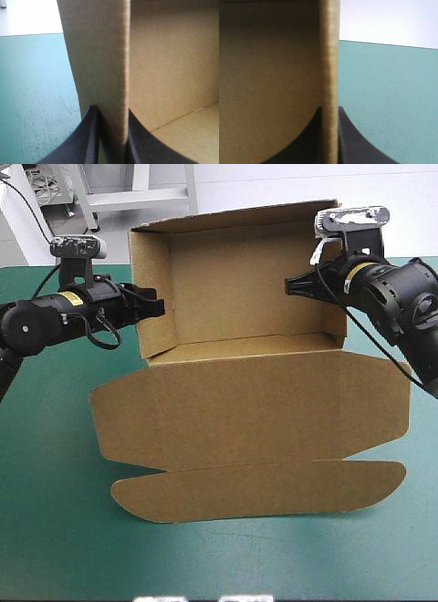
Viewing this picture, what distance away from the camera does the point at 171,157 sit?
61 millimetres

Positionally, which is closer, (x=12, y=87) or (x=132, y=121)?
(x=132, y=121)

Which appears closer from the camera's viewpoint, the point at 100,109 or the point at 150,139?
the point at 150,139

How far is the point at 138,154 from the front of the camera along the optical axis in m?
0.063

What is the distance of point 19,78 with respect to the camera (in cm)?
42.9

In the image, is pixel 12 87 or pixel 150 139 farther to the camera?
pixel 12 87

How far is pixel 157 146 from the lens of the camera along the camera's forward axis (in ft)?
0.225

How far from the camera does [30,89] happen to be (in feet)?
1.344

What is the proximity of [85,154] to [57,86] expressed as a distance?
1.304ft

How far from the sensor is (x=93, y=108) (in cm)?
10.9

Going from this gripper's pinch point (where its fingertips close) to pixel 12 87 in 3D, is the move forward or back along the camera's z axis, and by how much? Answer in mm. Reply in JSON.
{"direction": "forward", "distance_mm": 284}

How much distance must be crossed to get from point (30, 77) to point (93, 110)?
0.385 m

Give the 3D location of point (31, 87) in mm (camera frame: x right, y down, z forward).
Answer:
(-186, 34, 415)

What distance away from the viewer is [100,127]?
0.107 m

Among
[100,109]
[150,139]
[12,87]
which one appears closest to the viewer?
[150,139]

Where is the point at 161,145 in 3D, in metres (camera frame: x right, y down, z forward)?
(0.022, 0.030, 0.071)

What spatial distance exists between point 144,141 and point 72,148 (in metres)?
0.030

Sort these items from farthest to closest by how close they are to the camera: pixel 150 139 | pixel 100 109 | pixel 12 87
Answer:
pixel 12 87, pixel 100 109, pixel 150 139

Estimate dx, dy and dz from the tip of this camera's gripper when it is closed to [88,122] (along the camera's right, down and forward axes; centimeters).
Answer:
(-1.2, -0.5, -2.9)

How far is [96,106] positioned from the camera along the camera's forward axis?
11.4cm

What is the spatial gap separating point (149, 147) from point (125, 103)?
0.021 metres

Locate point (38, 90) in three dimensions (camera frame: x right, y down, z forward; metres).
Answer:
(-0.168, 0.041, 0.413)

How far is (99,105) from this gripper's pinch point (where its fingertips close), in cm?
1.9

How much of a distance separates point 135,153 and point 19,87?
0.409m

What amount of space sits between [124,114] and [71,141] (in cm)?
2.7

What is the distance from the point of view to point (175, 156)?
61 mm
